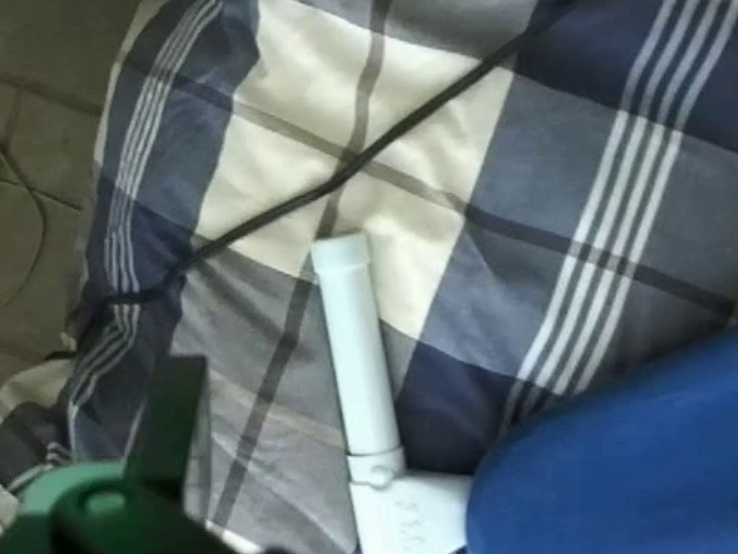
> Give the depth of the surface at (608, 82) relative to the camera.
(A) 57.6 cm
(B) 82.3 cm
A
> The surface at (603, 88) — depth?
(A) 34.4 cm
(B) 57.6 cm
B
> does the surface at (455, 504) sit further than 120 cm away from the lens
(A) No
(B) Yes
A
> How far away does the surface at (67, 452) sit from the point where this was shot?
(A) 68.7 cm
(B) 34.3 cm
A
> Estimate the real-world distance between the surface at (455, 504) and the surface at (694, 49).
(A) 27.1 cm
(B) 45.4 cm
(C) 16.1 cm
A
> How far are the surface at (214, 149) and the surface at (67, 452) from each other?
(A) 21.9 cm
(B) 12.8 cm
A
